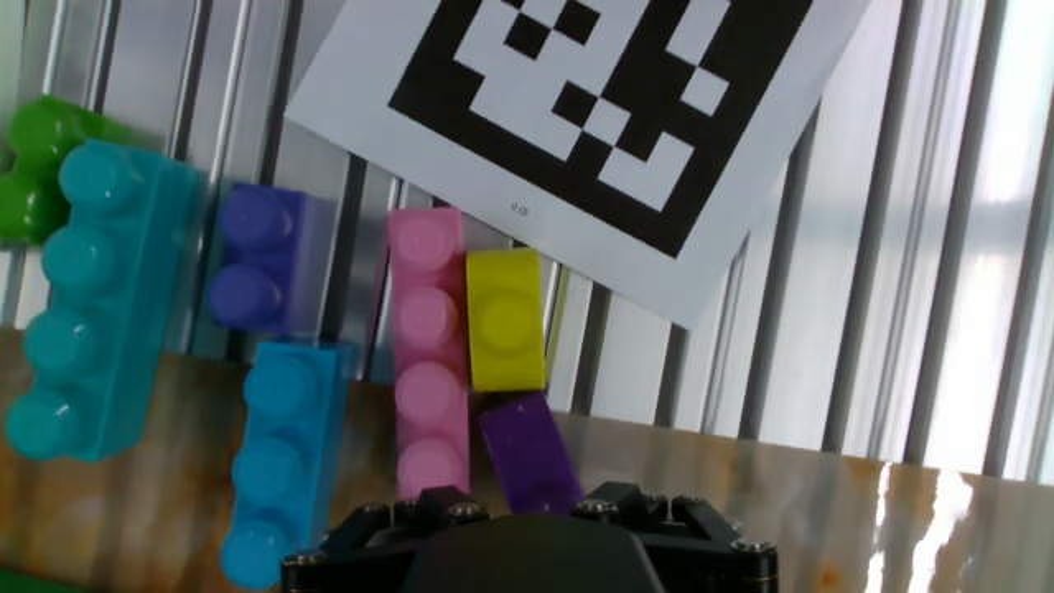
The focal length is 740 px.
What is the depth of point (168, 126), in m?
0.338
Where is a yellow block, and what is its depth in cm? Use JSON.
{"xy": [503, 272], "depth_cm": 31.2}
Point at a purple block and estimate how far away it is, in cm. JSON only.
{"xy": [524, 443], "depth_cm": 31.6}
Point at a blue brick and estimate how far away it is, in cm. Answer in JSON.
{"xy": [111, 256], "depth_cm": 28.5}
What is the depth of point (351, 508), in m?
0.345
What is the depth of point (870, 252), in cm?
35.5
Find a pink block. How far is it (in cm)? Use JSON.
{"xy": [430, 318], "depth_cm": 30.5}
